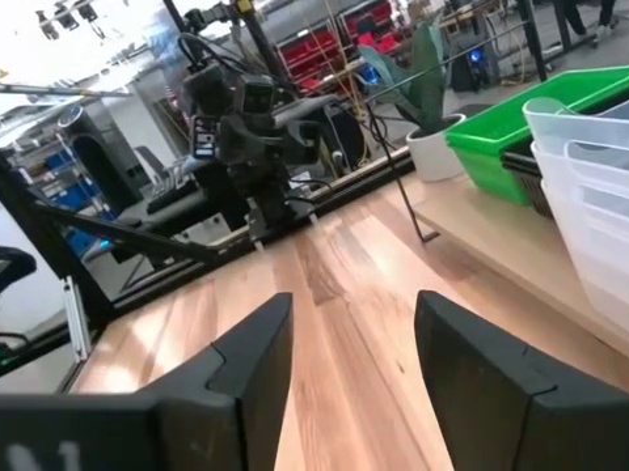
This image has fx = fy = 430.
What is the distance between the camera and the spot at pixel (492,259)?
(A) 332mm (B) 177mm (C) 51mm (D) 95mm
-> (A) 332mm
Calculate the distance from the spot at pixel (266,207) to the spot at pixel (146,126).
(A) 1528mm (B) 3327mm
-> (B) 3327mm
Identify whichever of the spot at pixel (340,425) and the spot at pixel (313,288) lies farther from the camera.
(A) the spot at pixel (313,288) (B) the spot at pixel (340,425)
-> (A) the spot at pixel (313,288)
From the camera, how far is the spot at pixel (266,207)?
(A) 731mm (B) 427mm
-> (A) 731mm
